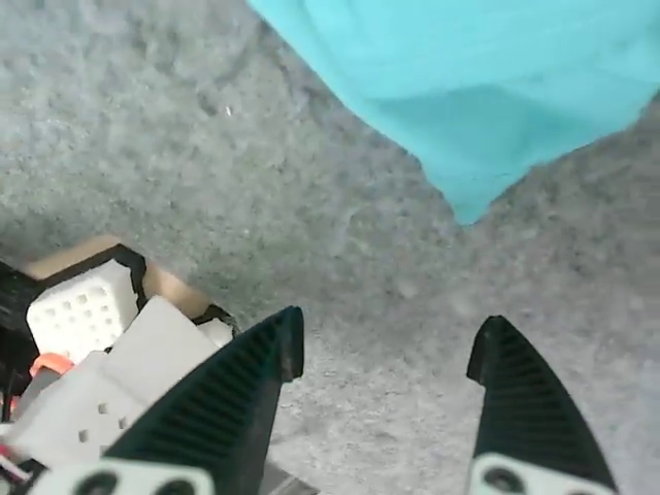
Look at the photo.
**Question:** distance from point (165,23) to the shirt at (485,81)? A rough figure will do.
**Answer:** 112mm

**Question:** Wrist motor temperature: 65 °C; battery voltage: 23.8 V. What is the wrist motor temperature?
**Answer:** 65 °C

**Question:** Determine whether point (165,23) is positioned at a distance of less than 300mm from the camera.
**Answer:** yes

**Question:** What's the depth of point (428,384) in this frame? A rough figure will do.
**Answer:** 234mm

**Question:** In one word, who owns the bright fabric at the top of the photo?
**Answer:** Unknown

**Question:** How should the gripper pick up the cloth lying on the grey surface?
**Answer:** Pinch a loose fold or corner between the fingers and lift slowly so it doesn't slip or snag.

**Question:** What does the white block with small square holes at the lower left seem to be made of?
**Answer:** It seems to be made of plastic.

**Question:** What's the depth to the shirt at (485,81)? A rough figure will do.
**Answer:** 156mm

